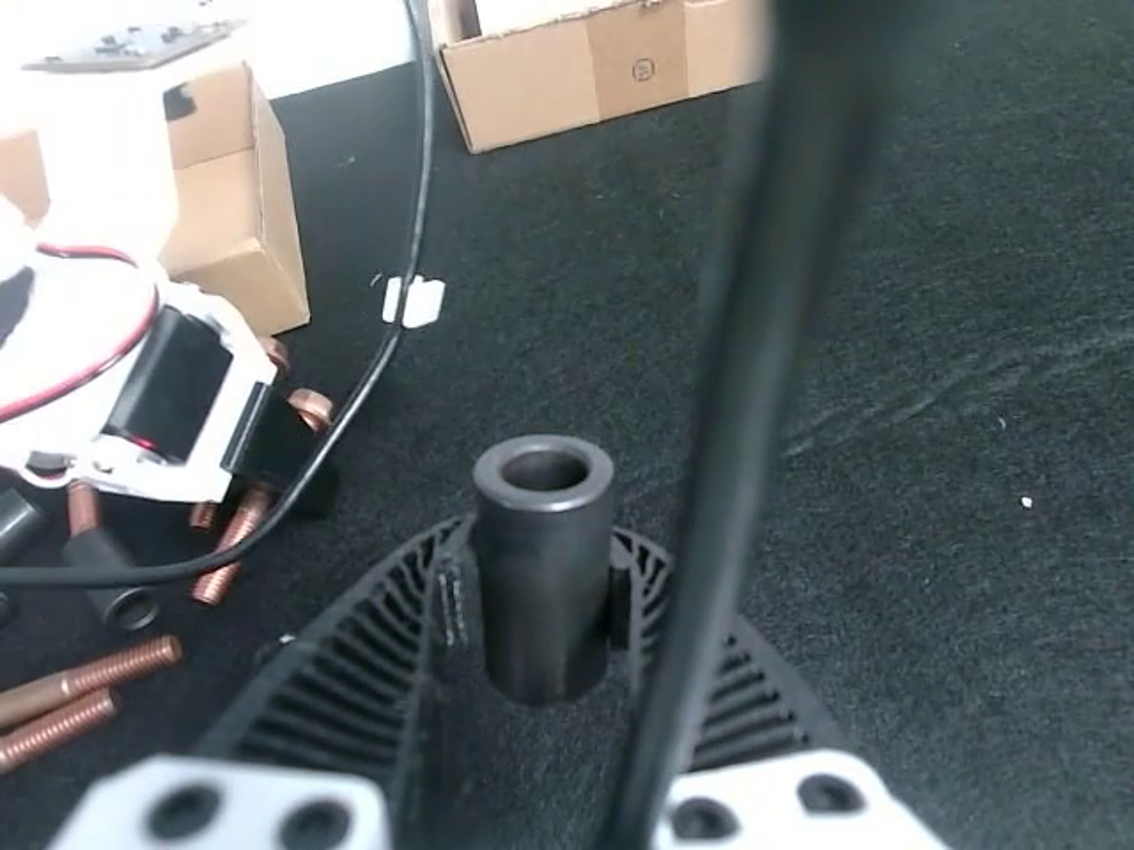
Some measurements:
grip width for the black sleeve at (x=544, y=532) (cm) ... 1.9
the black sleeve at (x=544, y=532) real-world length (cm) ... 4.1
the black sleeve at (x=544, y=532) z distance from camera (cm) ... 10.3
